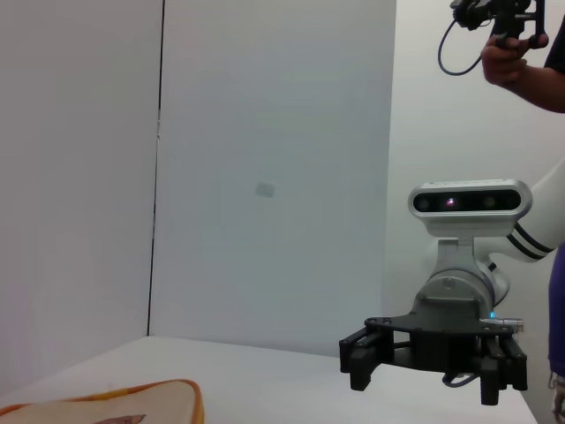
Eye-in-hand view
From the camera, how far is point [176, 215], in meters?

0.875 meters, roughly.

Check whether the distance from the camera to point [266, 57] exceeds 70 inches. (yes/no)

no

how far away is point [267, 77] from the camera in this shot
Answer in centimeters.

It's 83.1 centimeters away.

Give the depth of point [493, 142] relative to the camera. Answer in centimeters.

Its depth is about 151.5 centimeters.

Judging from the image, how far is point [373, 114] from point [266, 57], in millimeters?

Roughly 188 millimeters.

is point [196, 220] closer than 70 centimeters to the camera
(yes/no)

no

